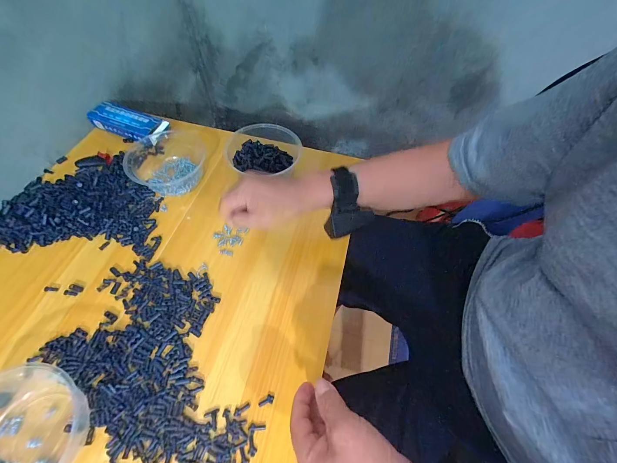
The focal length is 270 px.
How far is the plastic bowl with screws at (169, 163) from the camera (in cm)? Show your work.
Edge pixels: (122, 163), (204, 163)
Real size ≈ 15.7 cm
Size in pixels = 204 - 122 = 82 px
Depth = focal length · real size / size in pixels = 270 · 15.7 / 82 = 51.7 cm
